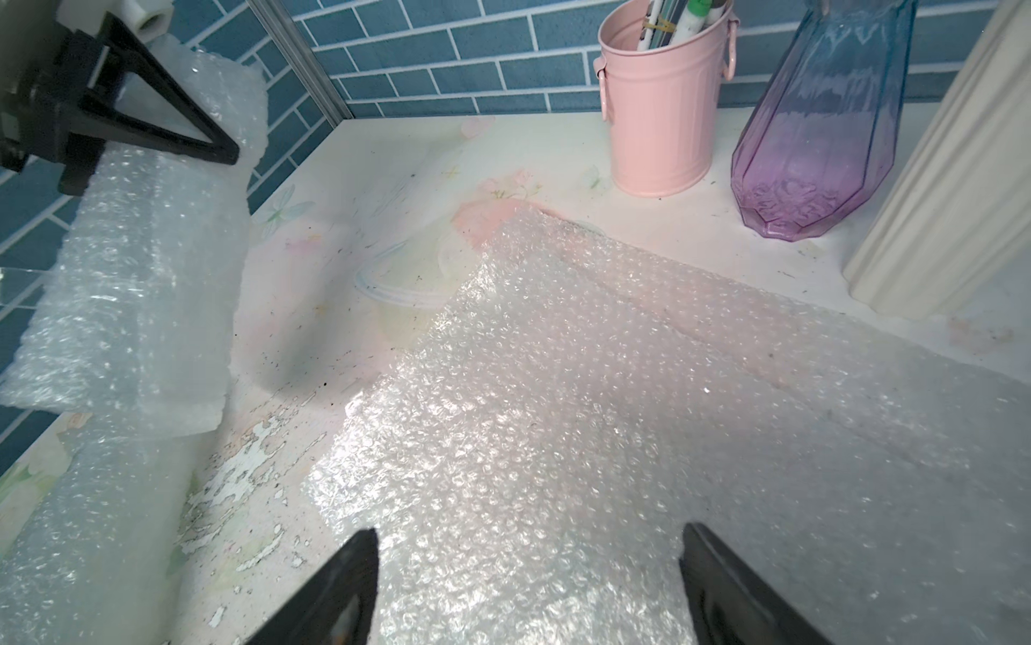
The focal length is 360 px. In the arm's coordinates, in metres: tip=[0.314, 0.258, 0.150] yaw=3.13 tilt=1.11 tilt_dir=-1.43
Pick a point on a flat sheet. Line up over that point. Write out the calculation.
Flat sheet: at (614, 390)
Where the gripper would land: (593, 580)
Error right in the picture: about 0.026 m
Error up in the picture: about 0.104 m
Picture right, in the arm's axes = (cos(yaw), sin(yaw)) = (cos(3.13), sin(3.13)) = (-1.000, 0.012)
Picture up, in the arm's axes = (-sin(yaw), cos(yaw)) = (-0.012, -1.000)
Move = error right * picture right + error up * picture up = 0.026 * (-1.000, 0.012) + 0.104 * (-0.012, -1.000) = (-0.027, -0.104) m
New position = tip + move = (0.314, 0.258) + (-0.027, -0.104) = (0.287, 0.154) m
Distance to move = sqrt((-0.027)^2 + (-0.104)^2) = 0.107 m
Lined up to begin with (within 0.02 m)? 0.107 >= 0.02, so no
